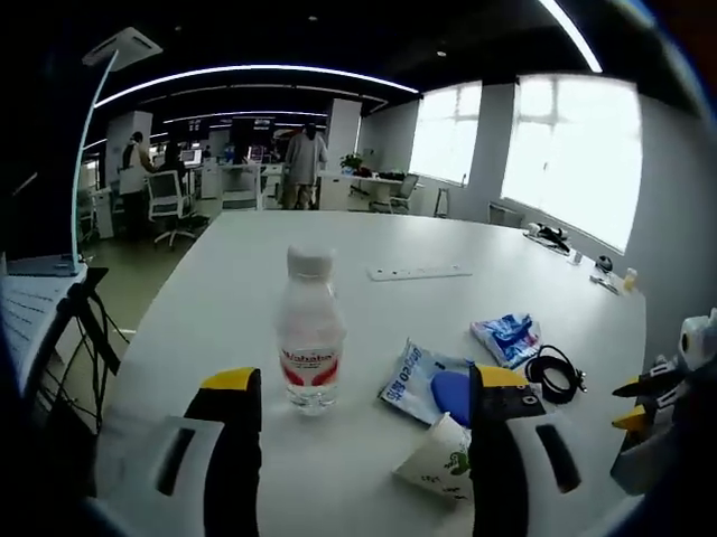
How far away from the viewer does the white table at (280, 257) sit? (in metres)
Approx. 0.533 m.
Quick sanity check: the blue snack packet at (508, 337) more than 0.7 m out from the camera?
No.
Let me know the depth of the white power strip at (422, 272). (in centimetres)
Approx. 56.2 cm.
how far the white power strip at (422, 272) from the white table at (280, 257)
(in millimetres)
Approx. 343 mm.
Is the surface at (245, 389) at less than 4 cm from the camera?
No.
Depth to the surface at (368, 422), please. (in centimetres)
Approx. 20.9 cm.
